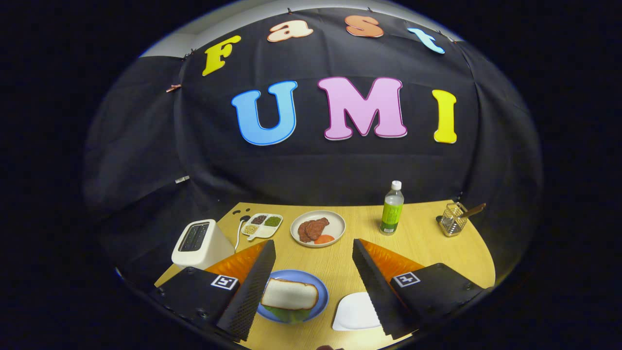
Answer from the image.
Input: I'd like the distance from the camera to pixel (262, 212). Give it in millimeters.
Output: approx. 720 millimeters
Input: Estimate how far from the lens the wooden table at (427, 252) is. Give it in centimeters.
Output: approx. 34.8 centimeters
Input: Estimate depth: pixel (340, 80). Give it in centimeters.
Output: approx. 49.5 centimeters
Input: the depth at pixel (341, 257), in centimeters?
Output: approx. 42.2 centimeters
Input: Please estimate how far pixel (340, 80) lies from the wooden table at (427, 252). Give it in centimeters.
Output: approx. 75.3 centimeters
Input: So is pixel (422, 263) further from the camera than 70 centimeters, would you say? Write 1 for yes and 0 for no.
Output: 0
